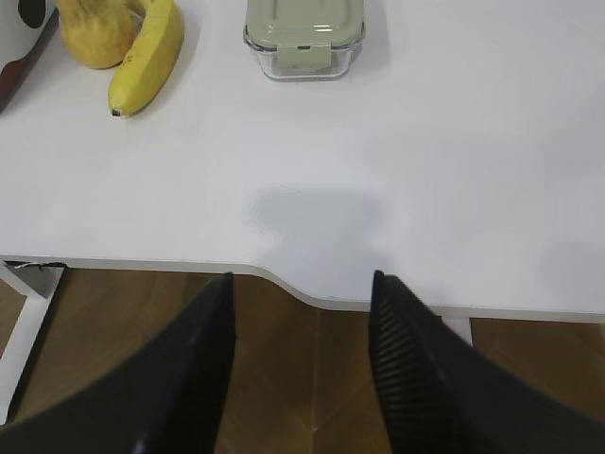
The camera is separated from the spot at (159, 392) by 7.0 centimeters.
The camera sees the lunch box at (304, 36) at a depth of 39.1 centimeters.
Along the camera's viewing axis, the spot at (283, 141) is 40.5 centimeters out.
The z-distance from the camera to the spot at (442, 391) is 7.0 centimeters.
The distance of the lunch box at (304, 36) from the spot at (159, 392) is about 36.6 centimeters.
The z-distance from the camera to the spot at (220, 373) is 10.5 centimeters.
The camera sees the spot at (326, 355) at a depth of 111.7 centimeters.
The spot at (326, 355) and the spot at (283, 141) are 82.4 centimeters apart.
